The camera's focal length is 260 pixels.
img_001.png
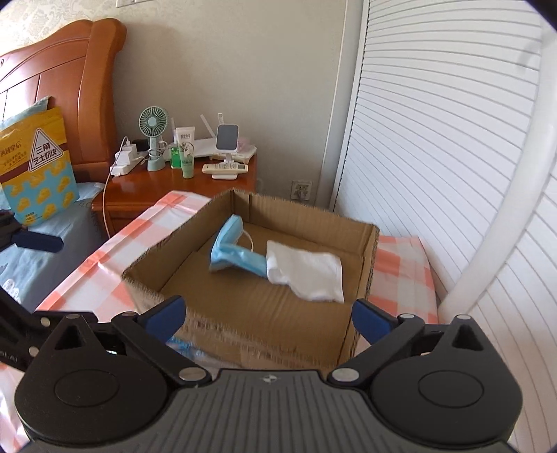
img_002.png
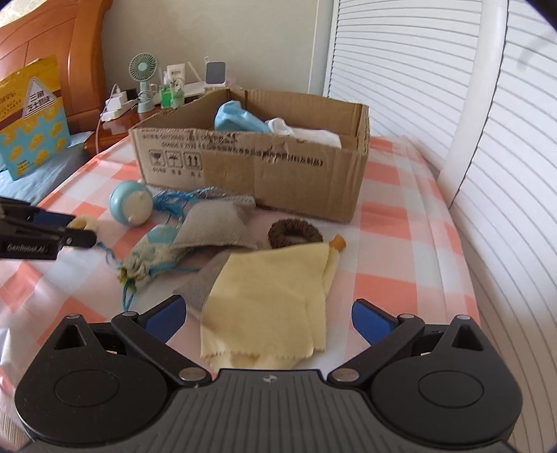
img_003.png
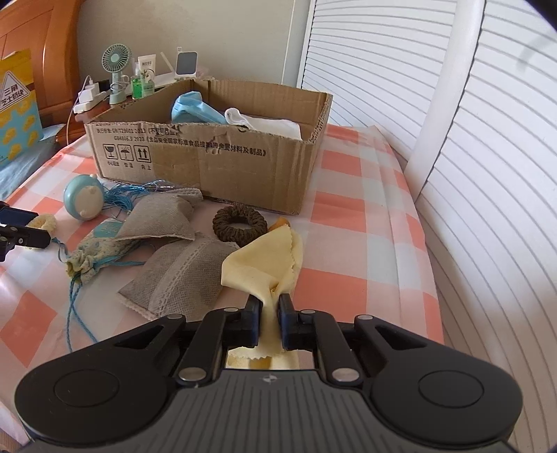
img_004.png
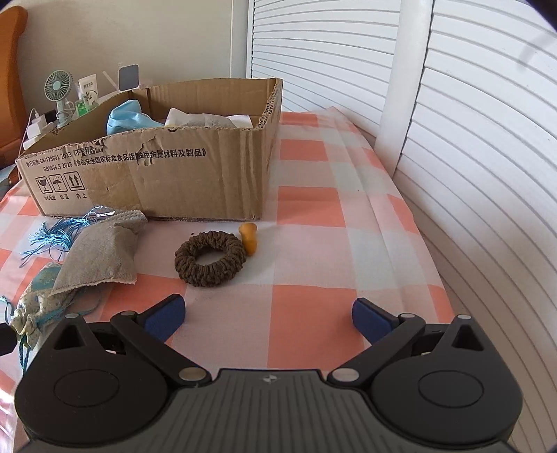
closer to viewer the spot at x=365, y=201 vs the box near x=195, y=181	The box near x=195, y=181.
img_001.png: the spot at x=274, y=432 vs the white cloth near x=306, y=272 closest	The spot at x=274, y=432.
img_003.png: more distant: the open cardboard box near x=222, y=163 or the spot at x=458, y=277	The spot at x=458, y=277.
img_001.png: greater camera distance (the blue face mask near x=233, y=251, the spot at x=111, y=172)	The spot at x=111, y=172.
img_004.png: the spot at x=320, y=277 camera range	168 millimetres.
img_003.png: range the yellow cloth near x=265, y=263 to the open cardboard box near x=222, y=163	115 millimetres.
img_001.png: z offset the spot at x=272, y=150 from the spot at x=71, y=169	393 millimetres.
